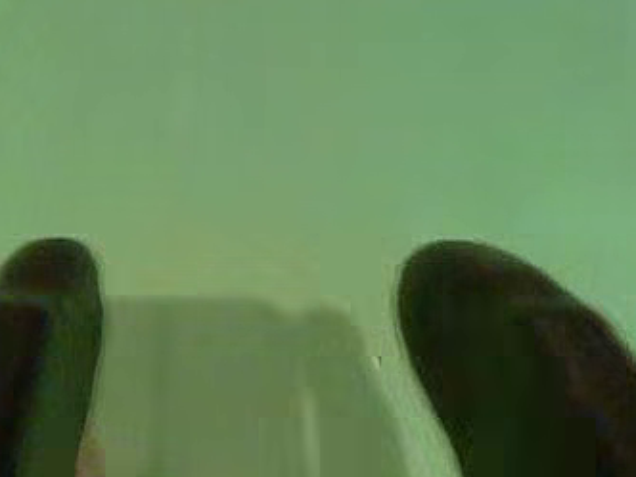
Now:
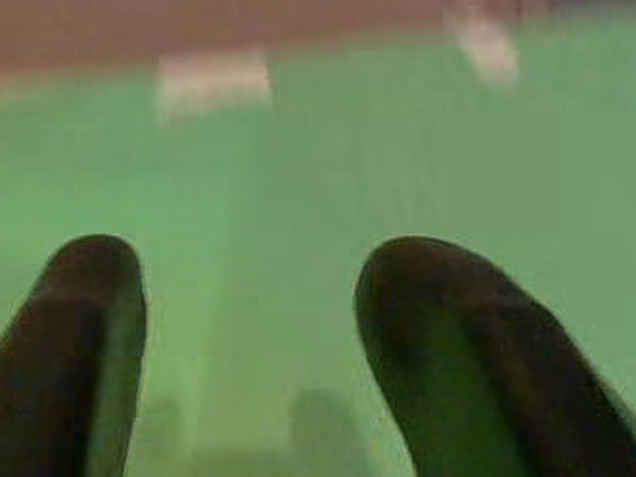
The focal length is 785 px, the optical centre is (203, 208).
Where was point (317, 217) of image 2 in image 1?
out of view
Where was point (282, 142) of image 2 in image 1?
out of view
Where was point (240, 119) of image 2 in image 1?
out of view
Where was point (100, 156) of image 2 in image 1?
out of view
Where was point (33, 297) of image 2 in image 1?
on the gripper
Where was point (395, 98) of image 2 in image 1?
out of view
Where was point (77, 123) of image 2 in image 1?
out of view
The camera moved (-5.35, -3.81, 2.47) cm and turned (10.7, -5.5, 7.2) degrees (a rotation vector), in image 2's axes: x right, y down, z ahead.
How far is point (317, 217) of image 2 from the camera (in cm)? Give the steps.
In image 1: out of view, so can't triangulate
Estimated depth ~ 25.3 cm
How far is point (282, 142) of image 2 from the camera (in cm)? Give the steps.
In image 1: out of view, so can't triangulate
Estimated depth ~ 28.4 cm
